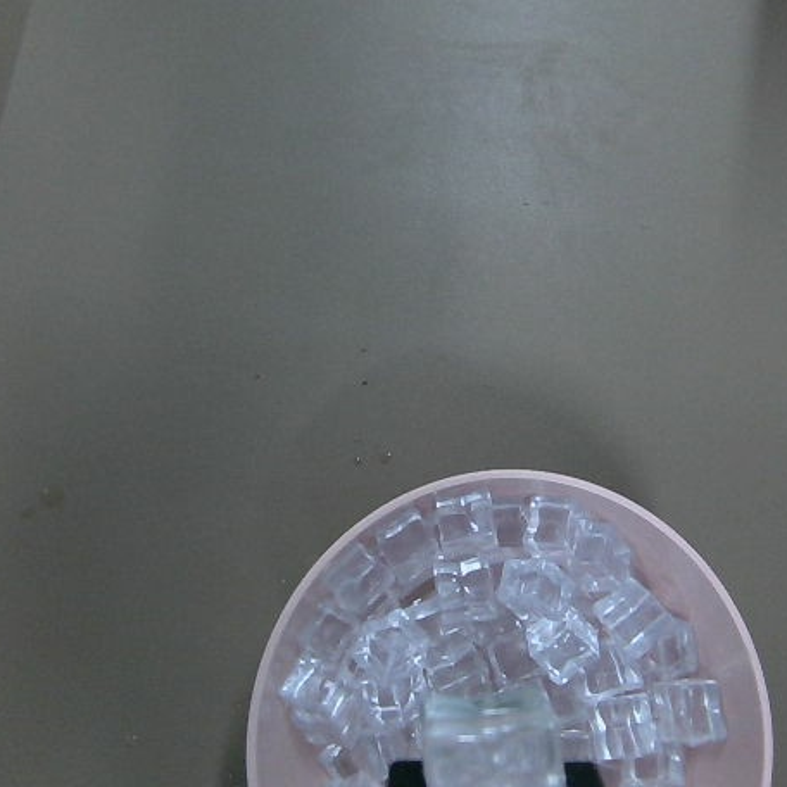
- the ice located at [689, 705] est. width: 2.7 centimeters
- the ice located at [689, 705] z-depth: 33.2 centimeters
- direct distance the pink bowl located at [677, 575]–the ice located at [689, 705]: 5.6 centimeters
